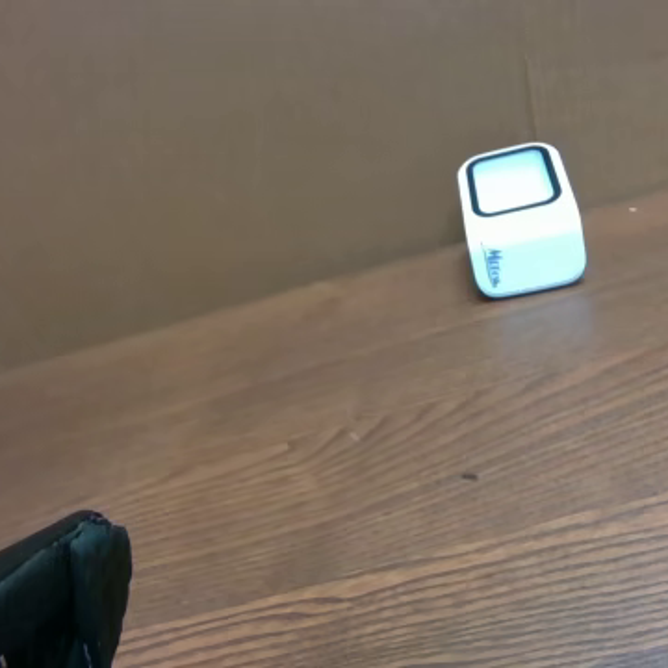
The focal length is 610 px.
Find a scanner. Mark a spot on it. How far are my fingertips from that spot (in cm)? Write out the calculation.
Where the fingertips would meet: pixel (402, 549), depth ≈ 9.5 cm
Scanner: pixel (520, 219), depth ≈ 47.4 cm
Ahead = object depth − fingertip depth = 47.4 − 9.5 = 37.9 cm
Right of the fingertips ≈ 8.8 cm
Down from the fingertips ≈ -12.5 cm
Straight-line distance = √(ahead² + right² + down²) = √(37.9² + 8.8² + (-12.5)²) = 40.9 cm
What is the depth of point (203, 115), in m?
0.560
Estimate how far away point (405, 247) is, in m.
0.636
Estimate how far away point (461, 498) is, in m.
0.327
